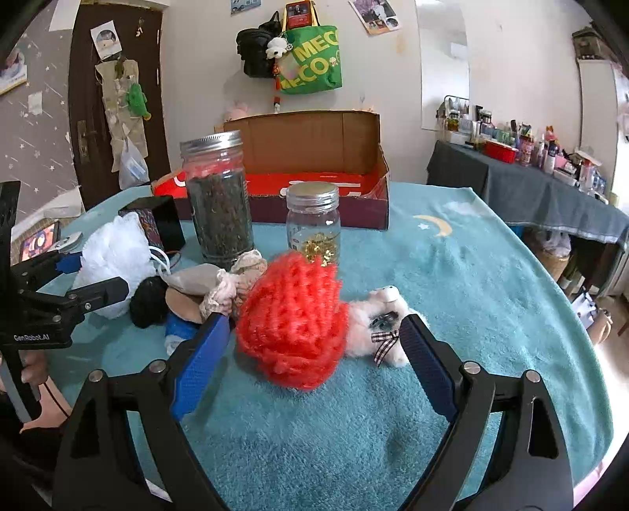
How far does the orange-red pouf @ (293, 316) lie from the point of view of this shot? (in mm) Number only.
106
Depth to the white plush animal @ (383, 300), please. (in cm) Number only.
16.4
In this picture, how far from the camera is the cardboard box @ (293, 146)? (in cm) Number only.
49.9
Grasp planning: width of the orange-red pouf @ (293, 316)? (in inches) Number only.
2.2
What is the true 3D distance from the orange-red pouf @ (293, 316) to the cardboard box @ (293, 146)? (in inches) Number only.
18.6
